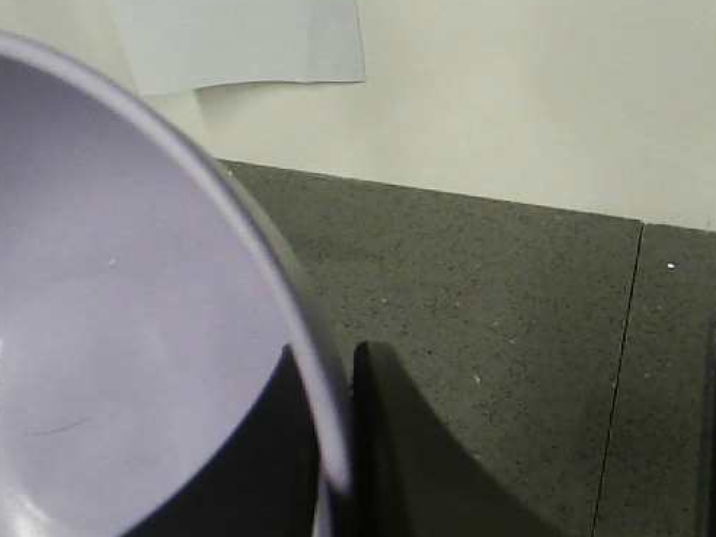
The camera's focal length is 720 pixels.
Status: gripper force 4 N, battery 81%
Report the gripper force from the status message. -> 4 N
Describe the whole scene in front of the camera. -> A large, smooth, pale lavender round object that looks like a bowl fills the left side of the view, with dark, blurry gripper fingers at the bottom. Behind it is a dark grey speckled surface with a thin seam on the right. A plain off-white surface runs across the top, with a pale sheet on it at the upper left.
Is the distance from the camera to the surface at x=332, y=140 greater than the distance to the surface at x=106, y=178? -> Yes.
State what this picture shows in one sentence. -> It shows a close-up of a pale lavender bowl-like object beside dark gripper fingers, with a speckled grey surface and an off-white surface behind.
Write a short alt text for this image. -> Lavender bowl close to a dark gripper
